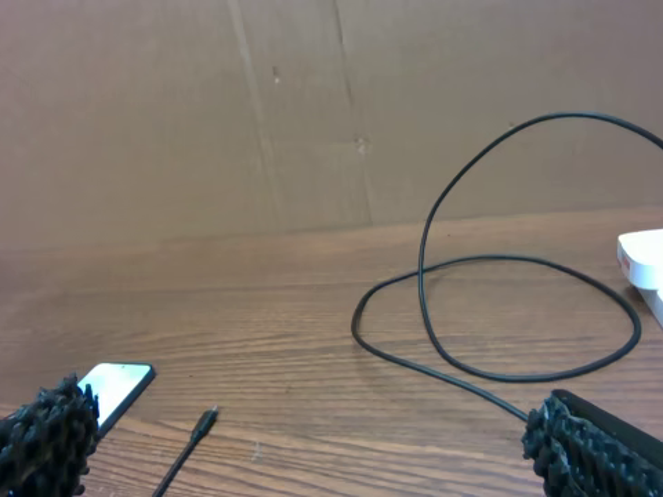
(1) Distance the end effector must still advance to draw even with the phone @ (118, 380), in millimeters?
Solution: Looks like 263 millimeters.
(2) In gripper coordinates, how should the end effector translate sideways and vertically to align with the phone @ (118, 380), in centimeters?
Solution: Move the gripper 20.0 centimeters to the left and 22.4 centimeters down.
